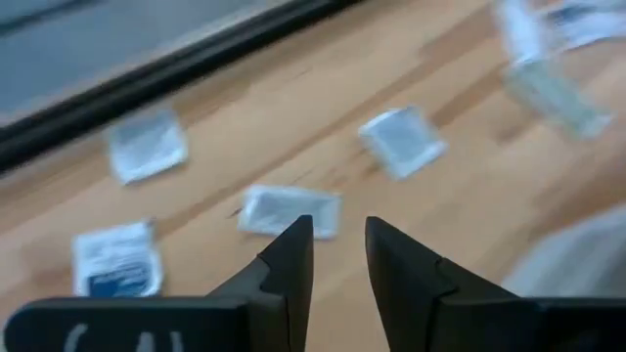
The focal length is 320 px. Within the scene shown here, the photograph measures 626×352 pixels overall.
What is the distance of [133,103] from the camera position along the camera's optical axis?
0.228 m

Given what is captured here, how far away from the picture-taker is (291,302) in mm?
60

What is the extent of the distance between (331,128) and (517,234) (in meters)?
0.157

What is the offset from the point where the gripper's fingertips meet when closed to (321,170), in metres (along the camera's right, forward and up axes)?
(-0.006, 0.122, 0.026)

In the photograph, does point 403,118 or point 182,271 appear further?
point 403,118

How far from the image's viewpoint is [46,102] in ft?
0.700

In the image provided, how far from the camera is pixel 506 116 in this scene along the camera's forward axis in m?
0.265

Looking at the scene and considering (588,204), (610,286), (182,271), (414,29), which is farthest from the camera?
(414,29)

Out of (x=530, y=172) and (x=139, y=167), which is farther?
(x=530, y=172)

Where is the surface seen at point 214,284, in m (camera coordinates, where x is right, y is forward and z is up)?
(-0.063, 0.197, -0.065)

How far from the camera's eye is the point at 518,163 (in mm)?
250

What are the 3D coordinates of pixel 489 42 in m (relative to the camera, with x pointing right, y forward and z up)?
(0.163, 0.293, 0.128)

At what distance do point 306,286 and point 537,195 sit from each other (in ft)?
0.770

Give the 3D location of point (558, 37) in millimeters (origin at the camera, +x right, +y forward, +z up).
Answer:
(236, 304, 138)

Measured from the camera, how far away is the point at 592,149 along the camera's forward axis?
0.860 ft

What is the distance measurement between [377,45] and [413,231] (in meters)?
0.165

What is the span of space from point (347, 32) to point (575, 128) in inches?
8.37

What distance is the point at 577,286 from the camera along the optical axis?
21.8 centimetres

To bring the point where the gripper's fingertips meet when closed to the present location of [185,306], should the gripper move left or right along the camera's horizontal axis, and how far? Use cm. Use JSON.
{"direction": "left", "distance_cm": 2.4}

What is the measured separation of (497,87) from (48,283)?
1.183 feet

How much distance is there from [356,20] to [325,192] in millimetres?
169

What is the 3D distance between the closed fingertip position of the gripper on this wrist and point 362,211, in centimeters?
11.6

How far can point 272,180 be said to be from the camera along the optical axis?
22.5 centimetres

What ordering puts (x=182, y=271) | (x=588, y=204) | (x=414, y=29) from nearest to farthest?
(x=182, y=271) → (x=588, y=204) → (x=414, y=29)

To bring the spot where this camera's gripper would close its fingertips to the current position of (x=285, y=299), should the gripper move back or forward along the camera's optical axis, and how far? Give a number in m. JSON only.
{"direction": "back", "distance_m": 0.055}

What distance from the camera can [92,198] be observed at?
20.8 centimetres
